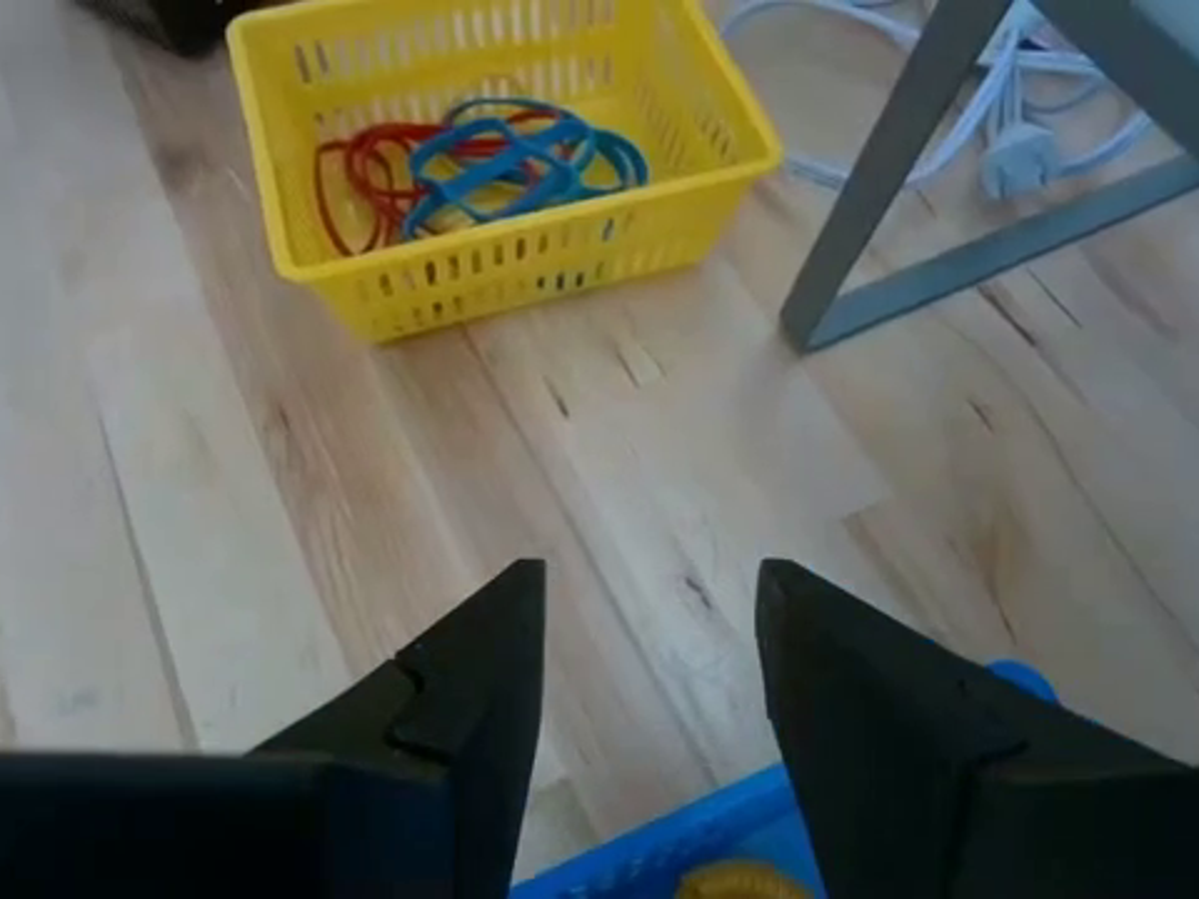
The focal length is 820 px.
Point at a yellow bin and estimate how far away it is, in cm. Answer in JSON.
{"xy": [350, 63], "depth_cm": 28.6}
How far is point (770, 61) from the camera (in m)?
0.345
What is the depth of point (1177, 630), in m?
0.245
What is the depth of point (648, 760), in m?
0.225
